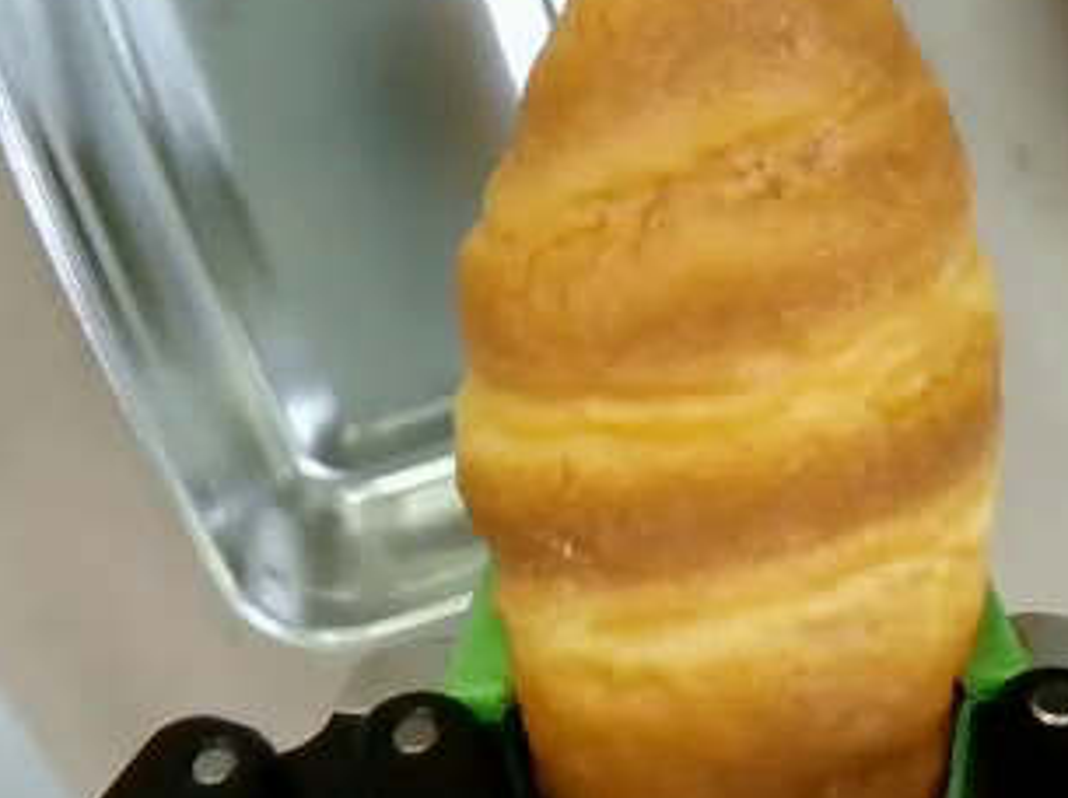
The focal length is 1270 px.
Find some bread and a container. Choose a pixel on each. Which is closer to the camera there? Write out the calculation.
Bread: pixel (730, 379), depth ≈ 10.4 cm
Container: pixel (271, 134), depth ≈ 29.1 cm
Comparison: 10.4 < 29.1
Closer: bread
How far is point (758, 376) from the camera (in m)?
0.104
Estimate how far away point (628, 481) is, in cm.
10.5
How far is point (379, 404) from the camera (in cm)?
31.3
